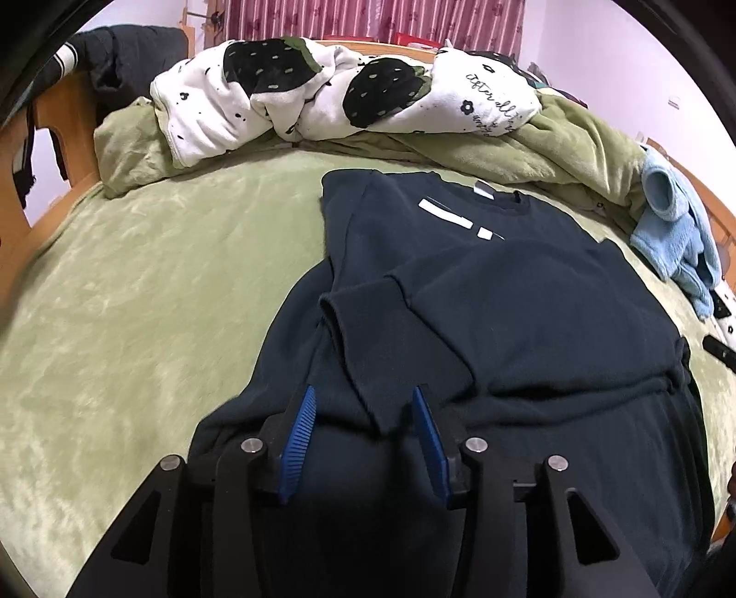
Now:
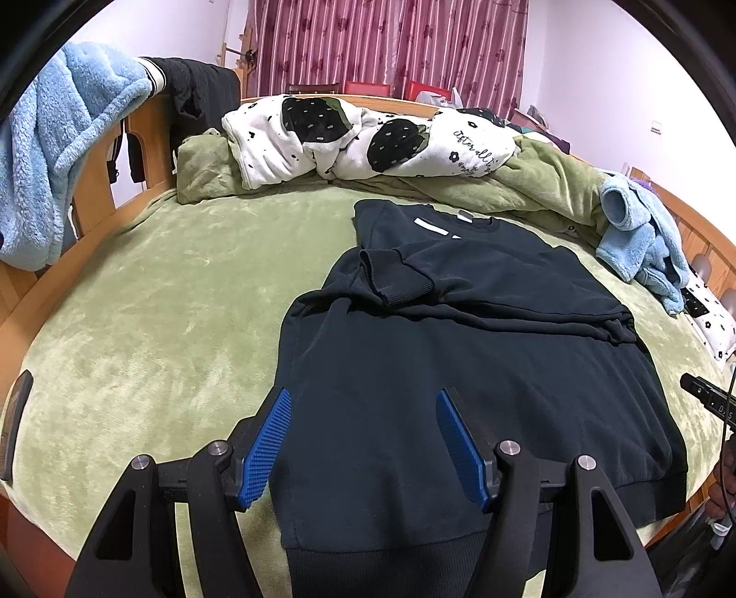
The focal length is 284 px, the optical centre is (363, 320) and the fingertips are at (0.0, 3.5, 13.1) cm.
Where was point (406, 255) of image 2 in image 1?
[412, 290]
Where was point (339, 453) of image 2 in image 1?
out of view
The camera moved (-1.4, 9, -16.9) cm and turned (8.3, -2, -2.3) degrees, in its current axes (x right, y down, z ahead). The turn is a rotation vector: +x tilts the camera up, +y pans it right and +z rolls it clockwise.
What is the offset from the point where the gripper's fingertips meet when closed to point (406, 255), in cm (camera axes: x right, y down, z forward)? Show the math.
Same point in image 1: (412, 290)
Lens distortion: small
With the camera's turn undone = (412, 290) rotated by (-8.3, 2, 2.3) degrees = (422, 333)
Disparity in y = 333 - 255 = 78 px
Pixels from centre = 333 - 320 = 13 px
Depth = (focal length × move down - pixels from centre × move ahead) / disparity = (284 × 9 - 13 × (-16.9)) / 78 = (2556 - (-219.7)) / 78 = 2775.7 / 78 = 35.6 cm
Right of the camera ≈ 5.5 cm
Down from the camera ≈ -8.3 cm
From the fingertips = (right, down, depth) - fingertips = (5.5, -8.3, 35.6) - (0.0, 3.5, 13.1) = (5.5, -11.8, 22.5) cm
Between the fingers? no
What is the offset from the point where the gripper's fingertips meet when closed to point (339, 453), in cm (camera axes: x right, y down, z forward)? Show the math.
Same point in image 1: out of view, so can't triangulate
Depth by eye ≈ 17.7 cm
Right of the camera ≈ -1.7 cm
Down from the camera ≈ 9.1 cm
From the fingertips = (right, down, depth) - fingertips = (-1.7, 9.1, 17.7) - (0.0, 3.5, 13.1) = (-1.7, 5.6, 4.6) cm
Between the fingers? no
